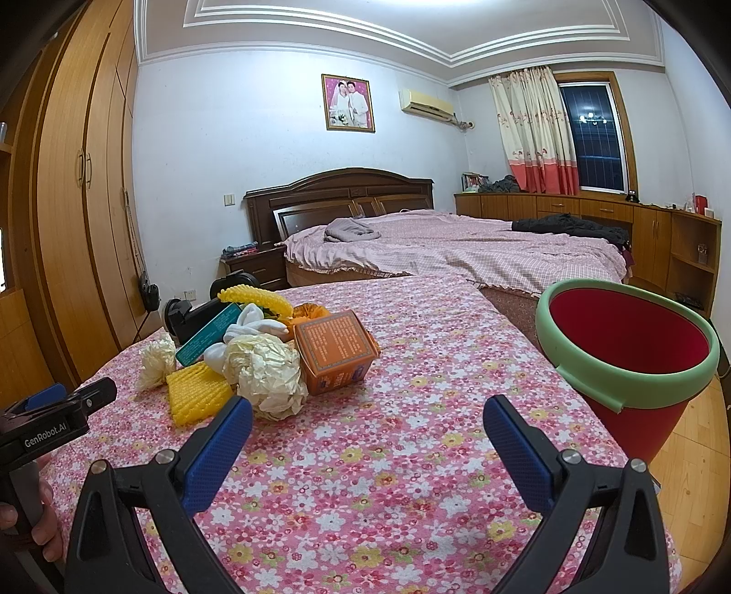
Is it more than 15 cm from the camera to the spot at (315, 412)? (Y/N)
Y
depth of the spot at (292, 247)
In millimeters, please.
1920
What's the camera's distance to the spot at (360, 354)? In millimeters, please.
200
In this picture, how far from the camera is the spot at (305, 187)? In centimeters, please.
220.9
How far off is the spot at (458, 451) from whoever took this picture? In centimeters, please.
14.3
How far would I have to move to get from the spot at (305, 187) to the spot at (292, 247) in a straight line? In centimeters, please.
69.2
